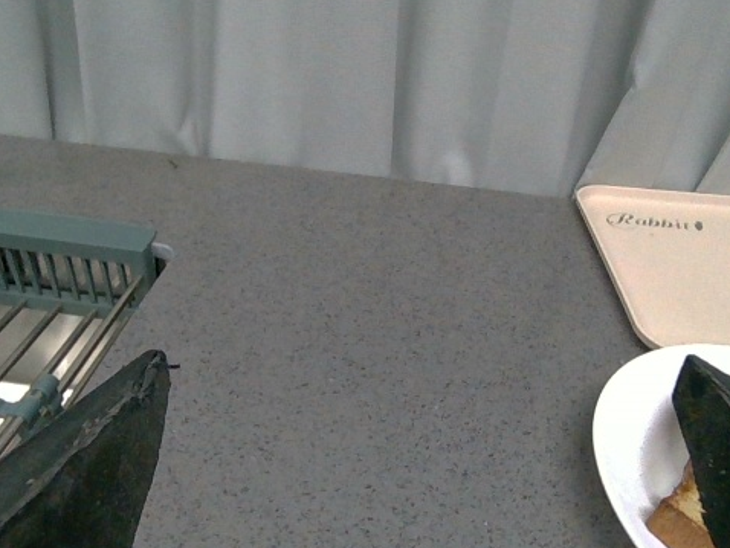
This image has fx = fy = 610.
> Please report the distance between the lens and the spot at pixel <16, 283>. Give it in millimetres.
Roughly 570 millimetres from the viewpoint.
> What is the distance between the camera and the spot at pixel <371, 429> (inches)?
The camera is 15.2 inches from the spot at pixel <371, 429>.
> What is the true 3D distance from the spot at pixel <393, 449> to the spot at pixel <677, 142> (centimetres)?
I get 48.2 centimetres.
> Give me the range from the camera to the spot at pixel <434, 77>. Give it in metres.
Roughly 0.615 metres from the viewpoint.
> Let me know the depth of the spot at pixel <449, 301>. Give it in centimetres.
The depth is 50.4 centimetres.
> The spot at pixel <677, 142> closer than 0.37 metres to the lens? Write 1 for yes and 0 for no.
0
